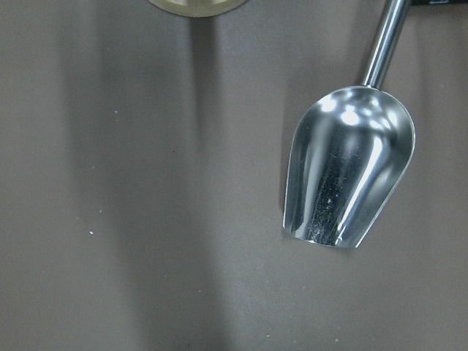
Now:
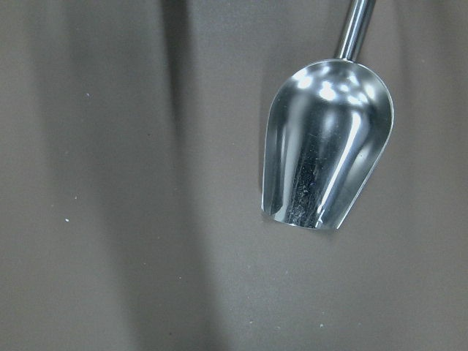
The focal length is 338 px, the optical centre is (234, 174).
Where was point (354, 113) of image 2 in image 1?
[375, 137]
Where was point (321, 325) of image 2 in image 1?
[336, 340]
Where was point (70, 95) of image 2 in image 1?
[99, 111]
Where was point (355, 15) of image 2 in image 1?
[379, 46]
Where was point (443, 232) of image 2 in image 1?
[457, 252]
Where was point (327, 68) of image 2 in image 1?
[351, 93]
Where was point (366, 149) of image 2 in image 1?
[387, 171]
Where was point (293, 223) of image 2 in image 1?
[312, 240]
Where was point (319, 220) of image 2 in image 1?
[338, 238]
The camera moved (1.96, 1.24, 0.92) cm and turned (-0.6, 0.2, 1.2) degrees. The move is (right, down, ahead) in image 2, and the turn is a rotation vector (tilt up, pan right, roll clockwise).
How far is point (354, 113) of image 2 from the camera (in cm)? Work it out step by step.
In image 1: (375, 137)
Lens distortion: small
Without the rotation = (375, 137) rotated by (0.6, -0.2, -1.2) degrees = (373, 131)
Parallax in x = 373 - 354 = 19 px
Pixels from centre = 373 - 234 = 139 px
Depth = (focal length * move right - pixels from centre * move ahead) / parallax = (338 * 1.96 - 139 * 0.92) / 19 = (662.48 - 127.88) / 19 = 534.6 / 19 = 28.1 cm
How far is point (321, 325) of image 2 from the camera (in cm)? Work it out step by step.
In image 1: (336, 340)
Lens distortion: small
Without the rotation = (336, 340) rotated by (0.6, -0.2, -1.2) degrees = (338, 333)
Parallax in x = 338 - 321 = 17 px
Pixels from centre = 338 - 234 = 104 px
Depth = (focal length * move right - pixels from centre * move ahead) / parallax = (338 * 1.96 - 104 * 0.92) / 17 = (662.48 - 95.68) / 17 = 566.8 / 17 = 33.3 cm
